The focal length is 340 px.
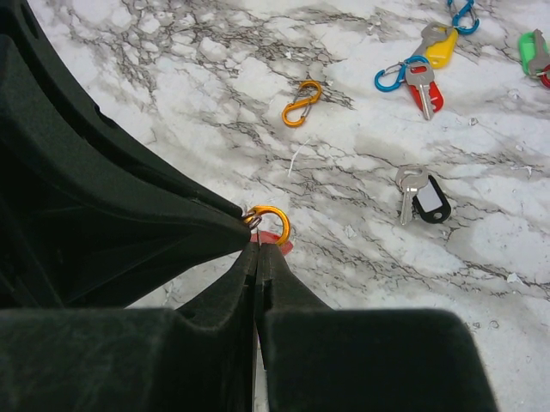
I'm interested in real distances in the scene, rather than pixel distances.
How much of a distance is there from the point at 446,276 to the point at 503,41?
22.8 centimetres

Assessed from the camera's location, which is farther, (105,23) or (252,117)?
(105,23)

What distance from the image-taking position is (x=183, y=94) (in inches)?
13.65

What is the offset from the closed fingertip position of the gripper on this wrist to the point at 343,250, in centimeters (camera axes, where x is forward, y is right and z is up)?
(12.3, 6.0, -1.6)

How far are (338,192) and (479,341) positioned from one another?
0.493 feet

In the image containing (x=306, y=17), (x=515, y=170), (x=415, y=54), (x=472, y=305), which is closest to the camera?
(x=472, y=305)

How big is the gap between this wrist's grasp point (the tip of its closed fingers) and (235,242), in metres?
0.014

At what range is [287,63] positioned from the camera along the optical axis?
0.339 m

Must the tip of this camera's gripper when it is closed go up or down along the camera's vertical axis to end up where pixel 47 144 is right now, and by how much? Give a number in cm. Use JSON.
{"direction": "up", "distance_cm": 3.1}

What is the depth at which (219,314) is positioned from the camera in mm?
73

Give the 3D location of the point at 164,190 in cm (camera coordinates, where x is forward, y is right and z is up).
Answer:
(11.6, -3.9, 0.6)

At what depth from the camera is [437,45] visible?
31.4cm

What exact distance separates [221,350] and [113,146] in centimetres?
8.1

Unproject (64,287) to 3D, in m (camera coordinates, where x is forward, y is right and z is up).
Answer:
(0.108, -0.068, -0.026)

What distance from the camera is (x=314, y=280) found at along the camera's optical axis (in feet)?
0.880

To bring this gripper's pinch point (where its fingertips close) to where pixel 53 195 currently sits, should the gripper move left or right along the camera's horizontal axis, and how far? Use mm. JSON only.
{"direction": "left", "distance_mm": 48}

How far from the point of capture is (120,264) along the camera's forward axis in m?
0.118

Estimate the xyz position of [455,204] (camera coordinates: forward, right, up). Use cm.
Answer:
(26.9, 14.4, 0.2)

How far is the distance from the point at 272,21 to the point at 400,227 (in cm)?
25.5

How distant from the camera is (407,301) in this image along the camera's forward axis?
0.253 metres

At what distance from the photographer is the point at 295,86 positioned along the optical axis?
0.328m

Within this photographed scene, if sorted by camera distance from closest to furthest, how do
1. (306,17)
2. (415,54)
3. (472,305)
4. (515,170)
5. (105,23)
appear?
(472,305) → (515,170) → (415,54) → (306,17) → (105,23)

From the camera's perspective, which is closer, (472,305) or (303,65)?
(472,305)

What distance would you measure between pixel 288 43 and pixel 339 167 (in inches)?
5.93

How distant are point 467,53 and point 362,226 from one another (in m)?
0.195

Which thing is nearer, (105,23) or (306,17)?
(306,17)

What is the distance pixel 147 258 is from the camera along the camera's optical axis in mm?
123
